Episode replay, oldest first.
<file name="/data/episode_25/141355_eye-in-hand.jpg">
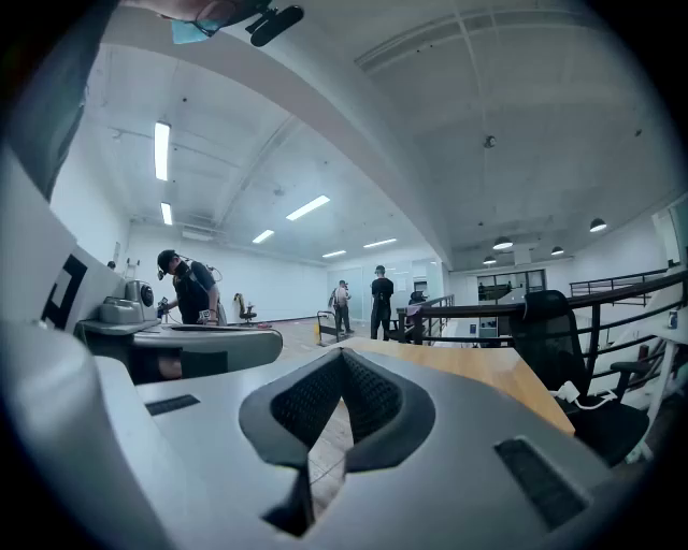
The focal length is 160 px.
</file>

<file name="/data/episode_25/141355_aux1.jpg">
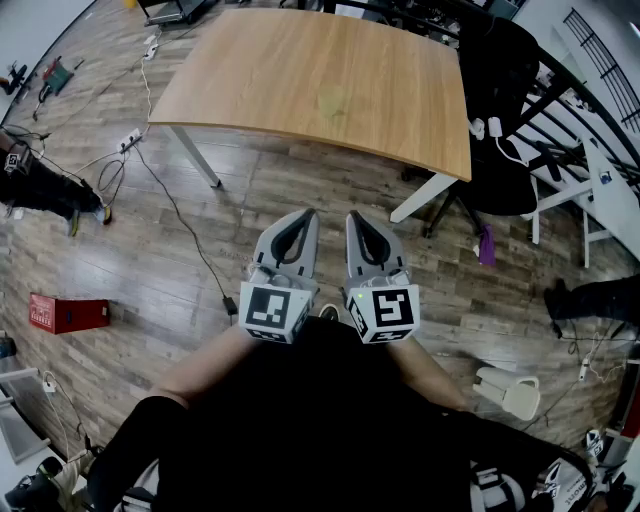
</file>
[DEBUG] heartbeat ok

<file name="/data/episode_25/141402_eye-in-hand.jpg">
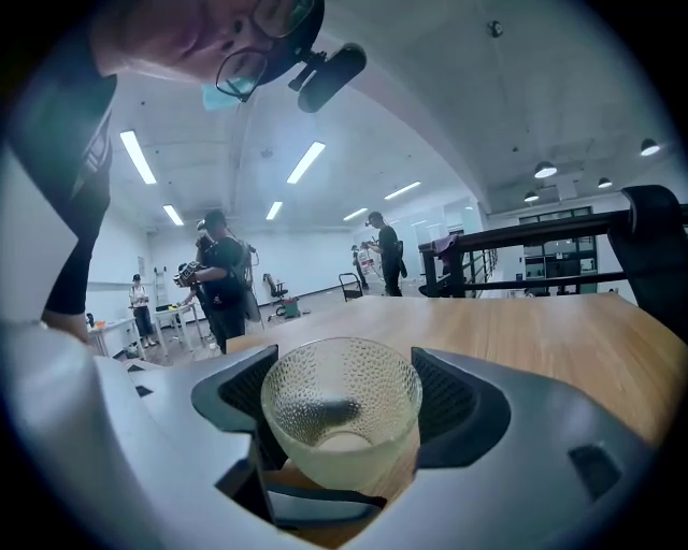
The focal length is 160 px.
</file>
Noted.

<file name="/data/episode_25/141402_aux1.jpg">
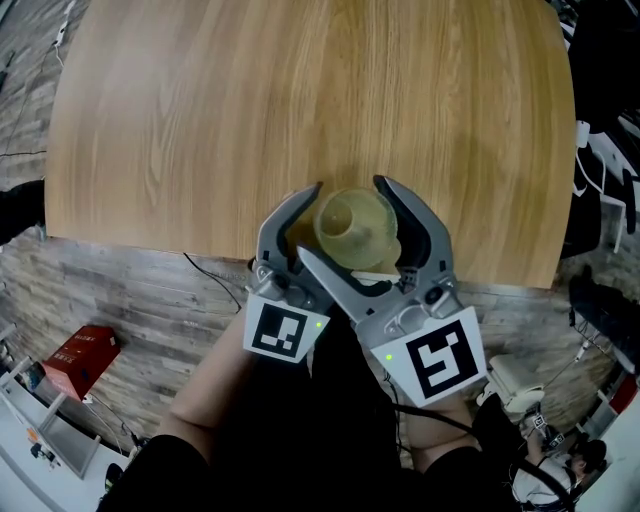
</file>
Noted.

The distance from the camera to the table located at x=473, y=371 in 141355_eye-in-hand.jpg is 0.57 meters.
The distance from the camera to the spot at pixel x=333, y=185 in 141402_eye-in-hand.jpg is 4.74 meters.
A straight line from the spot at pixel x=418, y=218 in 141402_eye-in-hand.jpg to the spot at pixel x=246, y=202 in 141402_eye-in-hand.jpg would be 5.76 meters long.
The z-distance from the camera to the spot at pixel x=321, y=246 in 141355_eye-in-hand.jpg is 7.09 meters.
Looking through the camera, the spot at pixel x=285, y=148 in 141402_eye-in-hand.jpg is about 2.85 meters away.
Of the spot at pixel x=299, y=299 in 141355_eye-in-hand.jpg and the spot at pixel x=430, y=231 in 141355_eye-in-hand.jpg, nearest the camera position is the spot at pixel x=430, y=231 in 141355_eye-in-hand.jpg.
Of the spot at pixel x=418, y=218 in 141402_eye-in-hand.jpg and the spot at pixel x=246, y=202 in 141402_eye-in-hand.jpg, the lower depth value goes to the spot at pixel x=246, y=202 in 141402_eye-in-hand.jpg.
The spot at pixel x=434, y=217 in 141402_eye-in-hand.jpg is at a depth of 4.90 meters.
